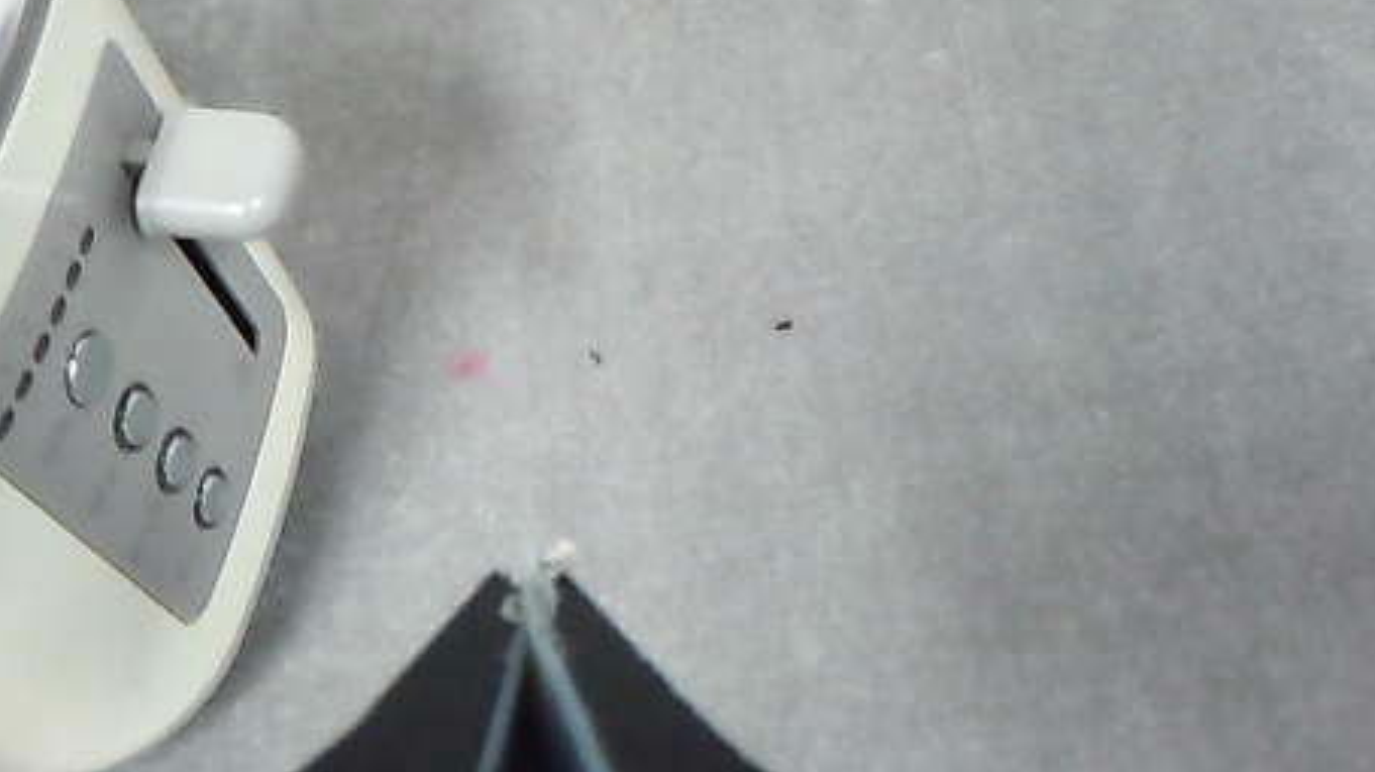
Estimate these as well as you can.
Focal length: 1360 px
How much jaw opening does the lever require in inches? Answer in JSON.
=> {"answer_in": 1.2}
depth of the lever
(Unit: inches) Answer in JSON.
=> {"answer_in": 10.2}
